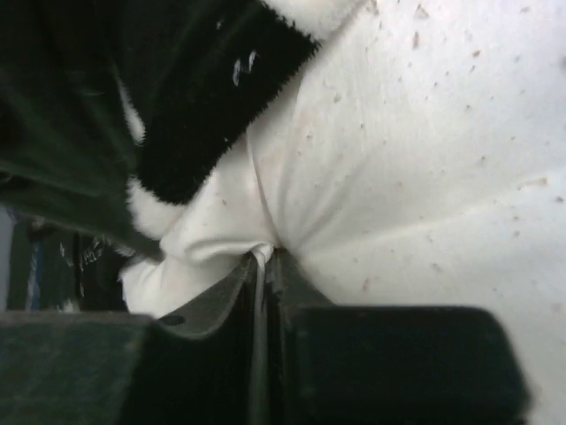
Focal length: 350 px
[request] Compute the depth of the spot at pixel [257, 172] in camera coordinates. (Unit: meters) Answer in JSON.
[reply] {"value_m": 0.131}
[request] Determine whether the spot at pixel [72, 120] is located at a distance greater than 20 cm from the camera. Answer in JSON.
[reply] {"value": false}
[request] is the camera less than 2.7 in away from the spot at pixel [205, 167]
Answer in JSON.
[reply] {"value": false}
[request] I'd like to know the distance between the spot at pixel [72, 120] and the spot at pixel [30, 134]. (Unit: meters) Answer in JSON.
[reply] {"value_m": 0.015}
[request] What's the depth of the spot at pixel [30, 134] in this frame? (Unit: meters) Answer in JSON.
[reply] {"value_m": 0.123}
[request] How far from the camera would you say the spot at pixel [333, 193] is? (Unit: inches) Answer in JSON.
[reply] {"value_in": 5.0}
